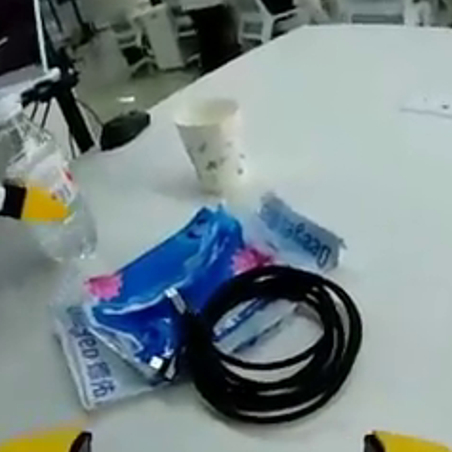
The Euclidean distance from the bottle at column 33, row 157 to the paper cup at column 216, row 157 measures 17 cm.
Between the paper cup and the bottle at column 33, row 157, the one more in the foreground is the bottle.
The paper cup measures 5 cm across.
